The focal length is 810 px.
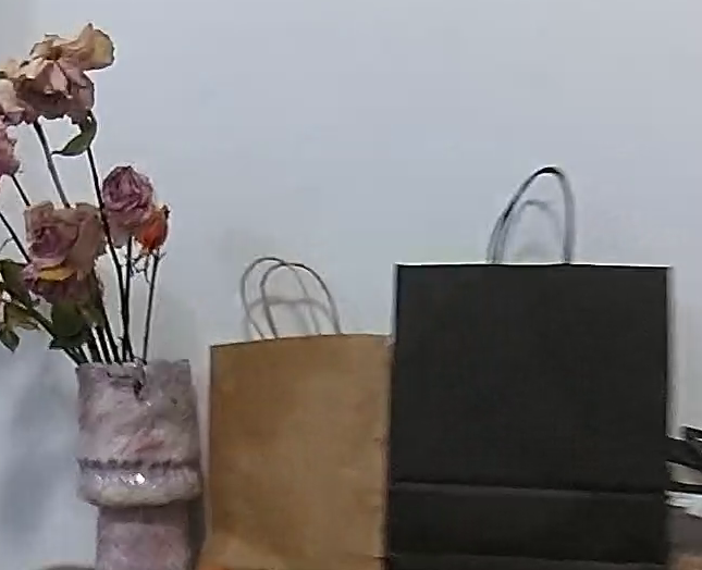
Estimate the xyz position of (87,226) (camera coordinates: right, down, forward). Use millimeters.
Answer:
(-244, -63, 736)

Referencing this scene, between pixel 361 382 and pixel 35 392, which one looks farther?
pixel 35 392

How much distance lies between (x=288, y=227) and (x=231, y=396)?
0.637ft

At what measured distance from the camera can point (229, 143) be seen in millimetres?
921

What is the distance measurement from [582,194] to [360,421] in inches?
12.81

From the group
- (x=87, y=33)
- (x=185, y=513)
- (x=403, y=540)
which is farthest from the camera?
(x=185, y=513)

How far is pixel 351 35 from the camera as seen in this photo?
895 millimetres

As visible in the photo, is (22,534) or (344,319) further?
(22,534)

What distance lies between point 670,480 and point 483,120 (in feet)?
1.36

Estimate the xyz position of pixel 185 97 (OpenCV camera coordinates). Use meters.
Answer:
(-0.192, -0.231, 0.943)

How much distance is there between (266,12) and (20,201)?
0.39 m

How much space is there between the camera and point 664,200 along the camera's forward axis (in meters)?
0.79

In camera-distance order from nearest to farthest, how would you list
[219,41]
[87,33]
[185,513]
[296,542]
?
[87,33], [296,542], [185,513], [219,41]

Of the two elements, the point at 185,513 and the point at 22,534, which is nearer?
the point at 185,513

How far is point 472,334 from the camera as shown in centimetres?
71.9

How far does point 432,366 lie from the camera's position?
0.73 metres

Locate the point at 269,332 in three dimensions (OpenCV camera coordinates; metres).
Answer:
(-0.088, 0.051, 0.879)

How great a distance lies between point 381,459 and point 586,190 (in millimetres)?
345

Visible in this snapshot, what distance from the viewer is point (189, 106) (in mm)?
940

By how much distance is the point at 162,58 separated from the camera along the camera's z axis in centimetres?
95.9

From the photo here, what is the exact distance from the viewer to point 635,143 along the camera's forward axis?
2.631 feet

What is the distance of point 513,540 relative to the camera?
2.230ft

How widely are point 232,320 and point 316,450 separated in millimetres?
194
